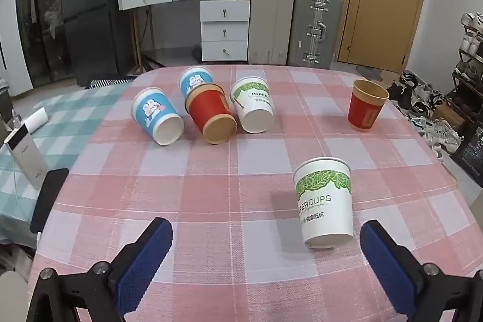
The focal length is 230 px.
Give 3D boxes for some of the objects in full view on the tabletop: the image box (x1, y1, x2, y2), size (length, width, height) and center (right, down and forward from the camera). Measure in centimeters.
white green paper cup: [294, 157, 354, 249], [7.7, 5.8, 7.5], [8.4, 5.4, 22.9] cm

